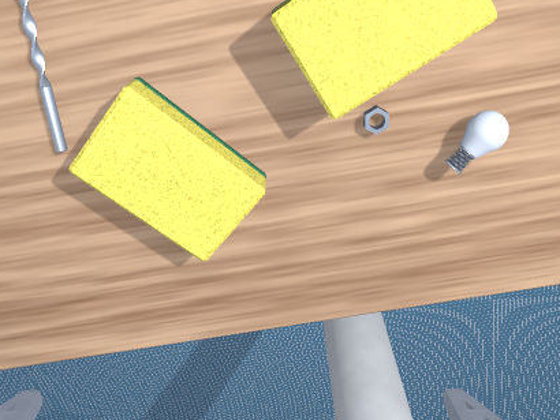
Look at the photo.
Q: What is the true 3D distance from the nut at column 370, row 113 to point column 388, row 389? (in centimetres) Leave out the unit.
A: 42.7
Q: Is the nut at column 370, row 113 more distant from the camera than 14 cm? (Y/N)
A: Y
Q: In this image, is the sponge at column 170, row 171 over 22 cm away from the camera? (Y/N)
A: Y
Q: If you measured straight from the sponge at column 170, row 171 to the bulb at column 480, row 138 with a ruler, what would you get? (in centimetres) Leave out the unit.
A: 16.3
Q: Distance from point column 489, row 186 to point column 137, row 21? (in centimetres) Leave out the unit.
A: 21.5
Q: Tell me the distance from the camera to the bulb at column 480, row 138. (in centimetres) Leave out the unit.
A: 28.7
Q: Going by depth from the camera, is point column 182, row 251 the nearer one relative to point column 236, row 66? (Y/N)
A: N
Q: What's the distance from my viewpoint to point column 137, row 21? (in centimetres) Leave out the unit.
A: 28.3
